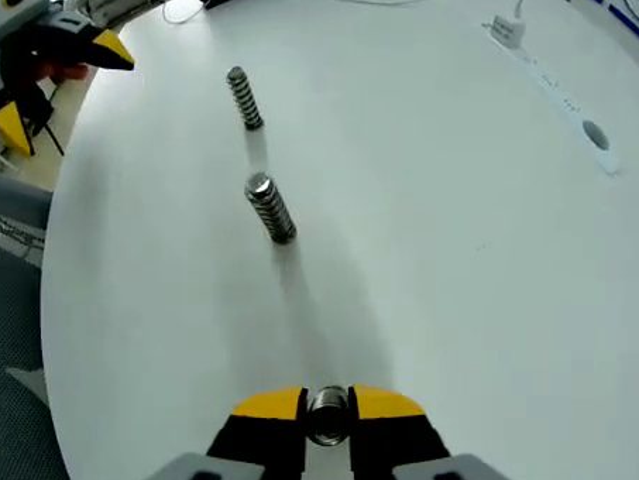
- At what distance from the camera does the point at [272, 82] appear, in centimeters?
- 25.1 centimeters
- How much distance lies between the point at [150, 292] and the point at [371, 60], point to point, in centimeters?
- 28.3 centimeters
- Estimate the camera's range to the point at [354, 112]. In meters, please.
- 0.224 meters
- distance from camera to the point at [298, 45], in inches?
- 10.9 inches
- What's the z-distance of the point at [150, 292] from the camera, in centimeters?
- 18.0 centimeters
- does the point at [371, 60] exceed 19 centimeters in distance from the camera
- yes
